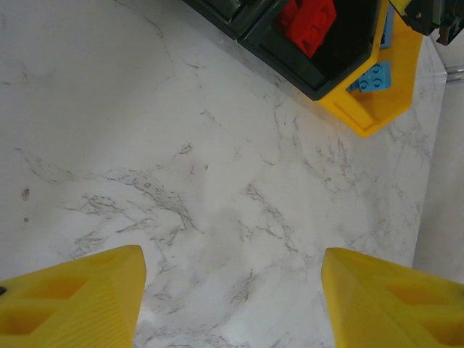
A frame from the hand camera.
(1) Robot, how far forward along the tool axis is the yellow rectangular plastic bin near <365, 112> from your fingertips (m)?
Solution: 0.271 meters.
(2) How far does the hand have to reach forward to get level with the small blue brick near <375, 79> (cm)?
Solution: 28.1 centimeters.
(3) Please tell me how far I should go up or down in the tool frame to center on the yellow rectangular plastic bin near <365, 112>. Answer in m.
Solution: Down: 0.033 meters.
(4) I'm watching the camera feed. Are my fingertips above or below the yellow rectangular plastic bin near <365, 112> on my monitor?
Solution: Below.
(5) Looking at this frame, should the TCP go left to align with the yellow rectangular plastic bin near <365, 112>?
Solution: No.
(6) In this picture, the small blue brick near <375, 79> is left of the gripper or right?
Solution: Right.
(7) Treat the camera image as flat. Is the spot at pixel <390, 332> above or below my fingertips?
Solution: Below.
